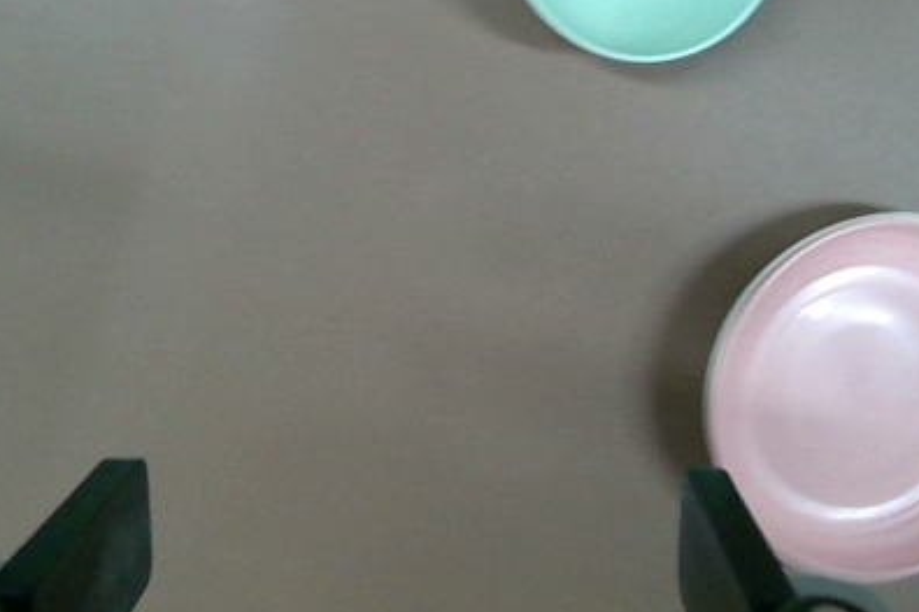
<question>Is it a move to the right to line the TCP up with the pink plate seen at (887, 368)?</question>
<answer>Yes.</answer>
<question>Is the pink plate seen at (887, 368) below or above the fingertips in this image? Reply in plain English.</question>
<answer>The pink plate seen at (887, 368) appears above the fingertips in the image.</answer>
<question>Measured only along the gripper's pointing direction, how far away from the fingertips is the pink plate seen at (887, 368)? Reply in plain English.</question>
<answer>Roughly 0.332 m.</answer>
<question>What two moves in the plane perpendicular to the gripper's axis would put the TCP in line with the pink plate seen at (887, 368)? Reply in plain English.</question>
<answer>Go 0.241 m to the right and 0.075 m down.</answer>
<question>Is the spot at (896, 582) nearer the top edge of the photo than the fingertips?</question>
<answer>No.</answer>
